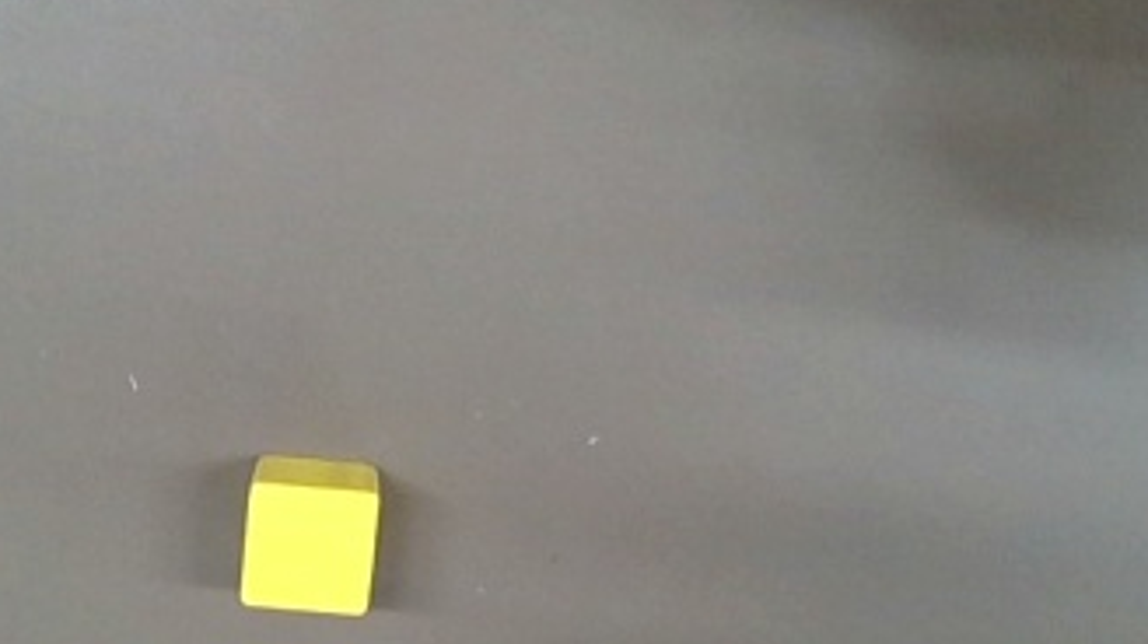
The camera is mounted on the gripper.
Wider than 0.9 in? I mean the yellow block near <309, 537>. True or false?
True.
Tell me the distance from the viewpoint to the yellow block near <309, 537>.
20.5 in.
